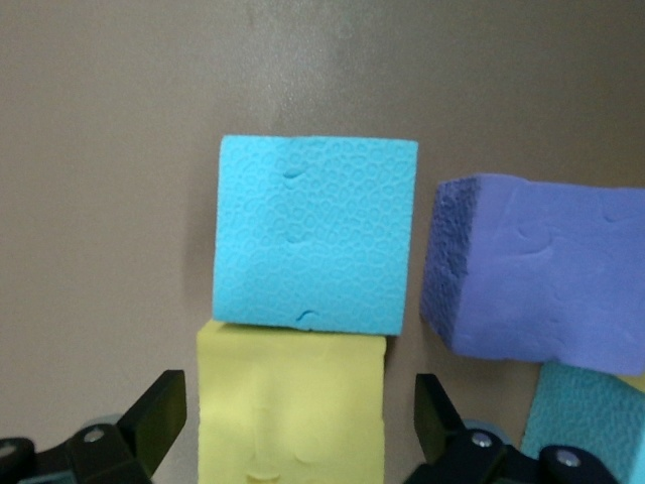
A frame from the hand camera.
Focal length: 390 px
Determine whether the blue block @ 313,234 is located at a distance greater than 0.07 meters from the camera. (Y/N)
Y

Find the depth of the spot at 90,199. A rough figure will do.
about 0.18 meters

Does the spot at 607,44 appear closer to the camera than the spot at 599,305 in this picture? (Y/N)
N

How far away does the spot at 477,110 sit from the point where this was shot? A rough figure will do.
about 0.17 meters

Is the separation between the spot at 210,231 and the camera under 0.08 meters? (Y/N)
N

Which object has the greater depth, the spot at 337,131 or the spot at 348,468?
the spot at 337,131

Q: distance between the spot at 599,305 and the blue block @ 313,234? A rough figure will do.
about 0.09 meters

